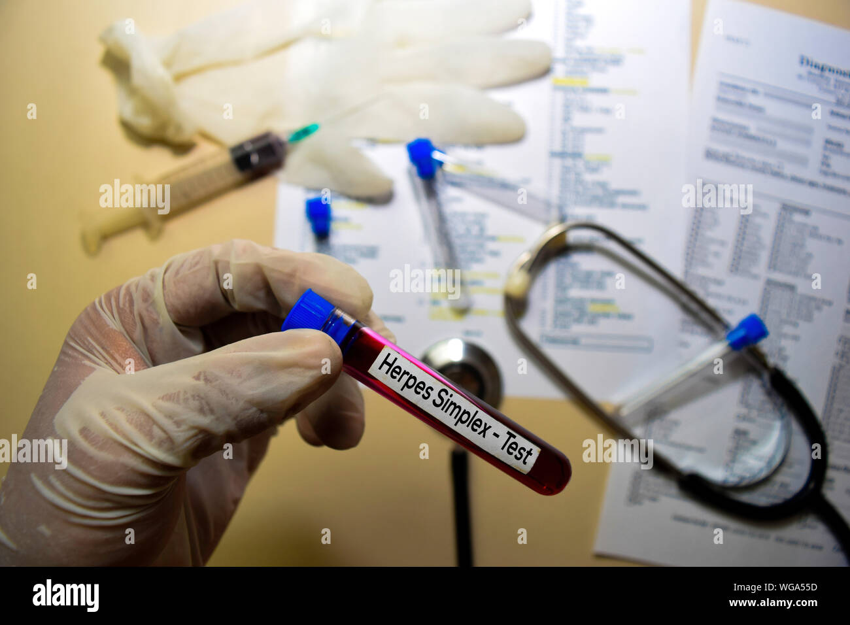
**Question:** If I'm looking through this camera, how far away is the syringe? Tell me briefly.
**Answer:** About 29.3 cm from the camera.

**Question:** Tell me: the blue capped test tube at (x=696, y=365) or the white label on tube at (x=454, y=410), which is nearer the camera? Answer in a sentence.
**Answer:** The white label on tube is nearer the lens.

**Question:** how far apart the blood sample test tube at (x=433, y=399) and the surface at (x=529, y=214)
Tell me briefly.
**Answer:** approx 16.5 cm

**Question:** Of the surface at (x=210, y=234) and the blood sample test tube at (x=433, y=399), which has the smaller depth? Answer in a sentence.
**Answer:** The nearer one is the blood sample test tube at (x=433, y=399).

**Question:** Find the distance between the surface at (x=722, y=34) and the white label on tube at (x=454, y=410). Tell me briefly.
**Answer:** About 28.0 cm.

